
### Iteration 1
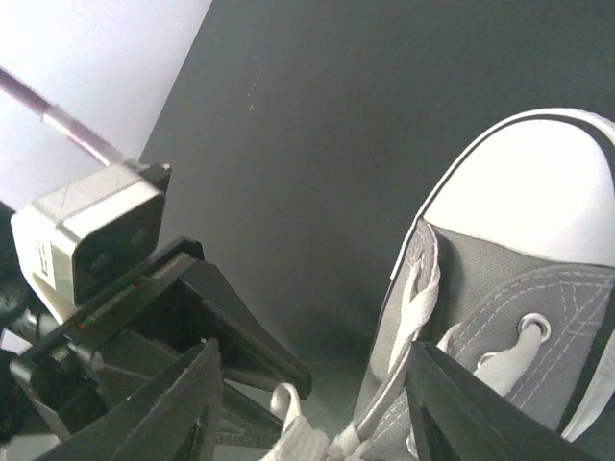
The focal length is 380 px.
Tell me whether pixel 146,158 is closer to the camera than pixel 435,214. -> Nope
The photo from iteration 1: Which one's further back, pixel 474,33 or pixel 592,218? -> Pixel 474,33
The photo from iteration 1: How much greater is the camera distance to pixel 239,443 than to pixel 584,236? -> 1.8 inches

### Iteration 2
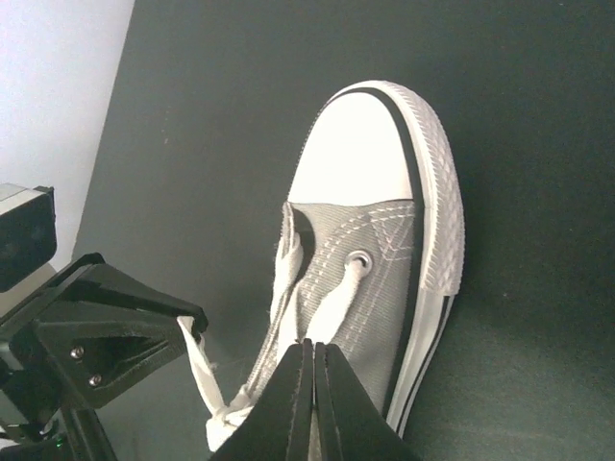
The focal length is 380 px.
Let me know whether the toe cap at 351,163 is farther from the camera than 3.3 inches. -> Yep
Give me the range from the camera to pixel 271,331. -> 5.5 inches
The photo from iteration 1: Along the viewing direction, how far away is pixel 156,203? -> 6.0 inches
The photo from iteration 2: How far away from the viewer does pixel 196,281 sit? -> 11.9 inches
